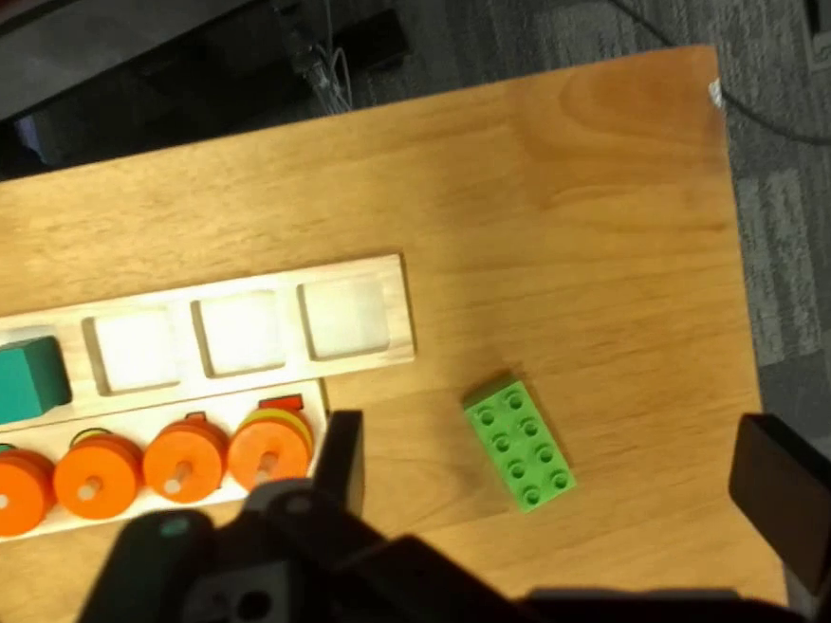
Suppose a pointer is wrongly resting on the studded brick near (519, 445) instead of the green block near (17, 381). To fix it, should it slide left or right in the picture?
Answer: left
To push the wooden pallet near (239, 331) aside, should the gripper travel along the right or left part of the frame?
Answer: left
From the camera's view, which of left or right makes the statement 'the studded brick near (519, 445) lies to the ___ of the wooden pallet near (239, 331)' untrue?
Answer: left
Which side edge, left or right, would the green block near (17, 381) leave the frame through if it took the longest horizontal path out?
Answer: right
